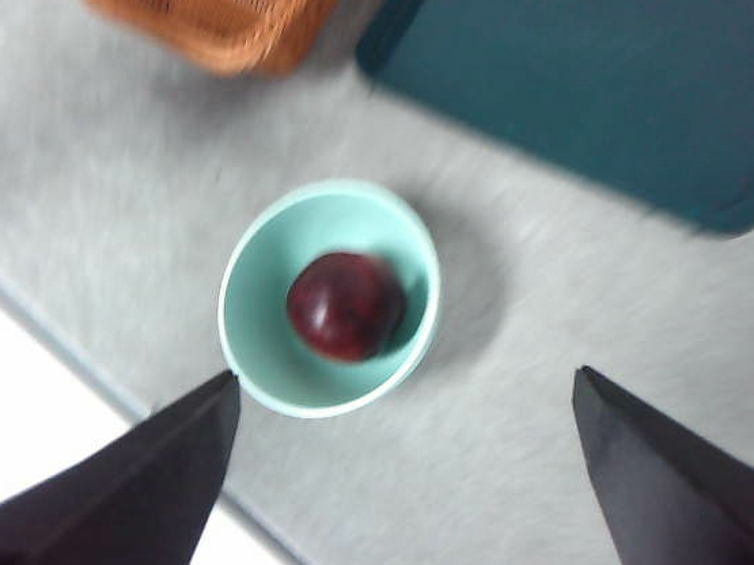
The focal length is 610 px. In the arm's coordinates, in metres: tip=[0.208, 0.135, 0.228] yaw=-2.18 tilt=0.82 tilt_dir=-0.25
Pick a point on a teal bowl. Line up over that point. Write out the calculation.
Teal bowl: pixel (336, 215)
Going straight down, the gripper lands at: (552, 448)
Error right in the picture: about -0.107 m
Error up in the picture: about 0.125 m
Picture right, in the arm's axes = (cos(yaw), sin(yaw)) = (cos(-2.18), sin(-2.18)) = (-0.572, -0.820)
Picture up, in the arm's axes = (-sin(yaw), cos(yaw)) = (0.820, -0.572)
Move = error right * picture right + error up * picture up = -0.107 * (-0.572, -0.820) + 0.125 * (0.820, -0.572) = (0.164, 0.016) m
Goal = tip + move = (0.208, 0.135) + (0.164, 0.016) = (0.372, 0.151) m
Length of the move = sqrt(0.164^2 + 0.016^2) = 0.165 m
Lined up already (within 0.02 m)? 0.165 >= 0.02, so no
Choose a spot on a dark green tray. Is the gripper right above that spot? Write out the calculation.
Dark green tray: pixel (659, 69)
Going straight down, the gripper lands at: (552, 448)
Error right in the picture: about 0.076 m
Error up in the picture: about 0.201 m
Picture right, in the arm's axes = (cos(yaw), sin(yaw)) = (cos(-2.18), sin(-2.18)) = (-0.572, -0.820)
Picture up, in the arm's axes = (-sin(yaw), cos(yaw)) = (0.820, -0.572)
Move = error right * picture right + error up * picture up = 0.076 * (-0.572, -0.820) + 0.201 * (0.820, -0.572) = (0.121, -0.177) m
Goal = tip + move = (0.208, 0.135) + (0.121, -0.177) = (0.329, -0.042) m
Length of the move = sqrt(0.121^2 + (-0.177)^2) = 0.214 m
Lined up (within 0.02 m)? 0.214 >= 0.02, so no
